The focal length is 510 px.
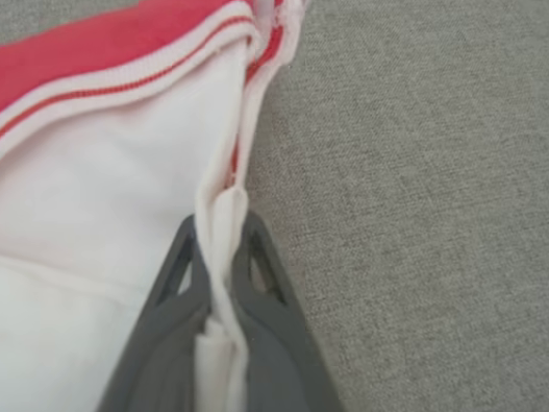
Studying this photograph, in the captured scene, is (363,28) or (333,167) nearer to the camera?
(333,167)

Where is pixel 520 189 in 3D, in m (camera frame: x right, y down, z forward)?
(0.075, -0.005, 0.162)

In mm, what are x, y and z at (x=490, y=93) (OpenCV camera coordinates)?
(73, -38, 179)

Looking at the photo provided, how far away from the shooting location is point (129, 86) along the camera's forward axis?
0.469 feet

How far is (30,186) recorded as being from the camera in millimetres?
131

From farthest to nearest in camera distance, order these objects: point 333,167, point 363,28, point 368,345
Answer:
point 363,28 > point 333,167 > point 368,345

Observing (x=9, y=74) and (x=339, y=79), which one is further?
(x=339, y=79)

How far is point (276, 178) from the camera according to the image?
0.154 m

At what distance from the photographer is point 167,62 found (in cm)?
14.3

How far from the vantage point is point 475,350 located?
139 mm

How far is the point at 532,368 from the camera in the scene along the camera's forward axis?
138 millimetres

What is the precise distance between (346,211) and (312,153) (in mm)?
22

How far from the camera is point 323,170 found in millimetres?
158

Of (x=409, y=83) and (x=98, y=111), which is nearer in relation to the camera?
(x=98, y=111)

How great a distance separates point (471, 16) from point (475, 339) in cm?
12.1

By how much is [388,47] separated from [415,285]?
0.087 metres

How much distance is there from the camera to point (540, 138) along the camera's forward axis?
0.172m

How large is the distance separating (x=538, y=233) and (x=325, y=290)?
0.067m

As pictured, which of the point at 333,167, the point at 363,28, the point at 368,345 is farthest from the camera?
the point at 363,28

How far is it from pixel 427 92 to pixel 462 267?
6.2cm

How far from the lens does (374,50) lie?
182 mm

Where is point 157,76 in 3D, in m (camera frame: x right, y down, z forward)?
(-0.033, -0.037, 0.143)
